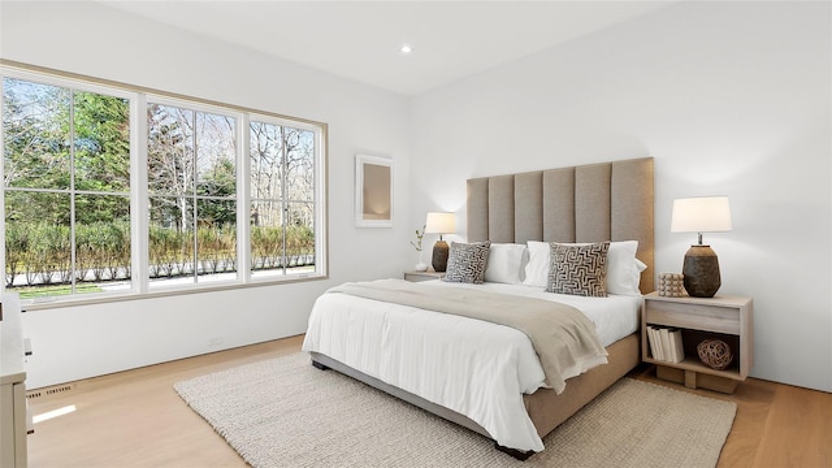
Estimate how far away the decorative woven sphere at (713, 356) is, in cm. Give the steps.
Edge pixels: (697, 354), (733, 354)
Physical size ~ 24.0 cm
Size in the image = 733 - 697 = 36 px
Focal length ~ 410 px
Distance = focal length * physical size / size in the image = 410 * 24.0 / 36 = 273.3 cm
